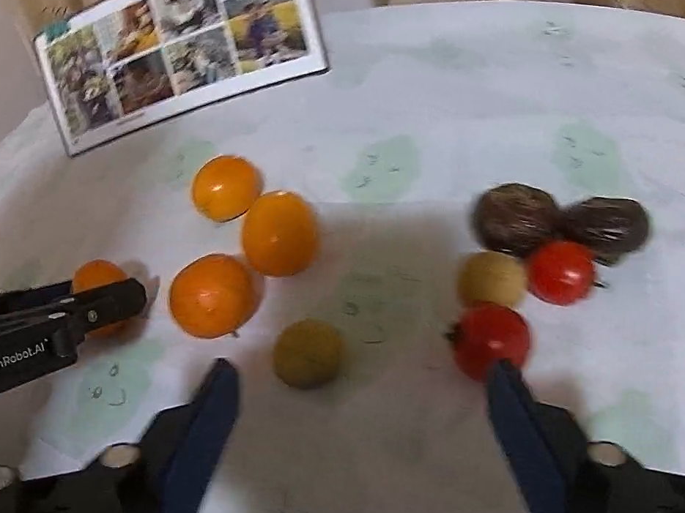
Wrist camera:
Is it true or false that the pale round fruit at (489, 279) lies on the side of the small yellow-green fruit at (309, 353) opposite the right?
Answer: false
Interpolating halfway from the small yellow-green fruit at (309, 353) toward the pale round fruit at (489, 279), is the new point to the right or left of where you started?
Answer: right
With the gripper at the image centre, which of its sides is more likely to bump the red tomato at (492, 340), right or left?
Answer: right
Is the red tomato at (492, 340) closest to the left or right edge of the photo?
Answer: right
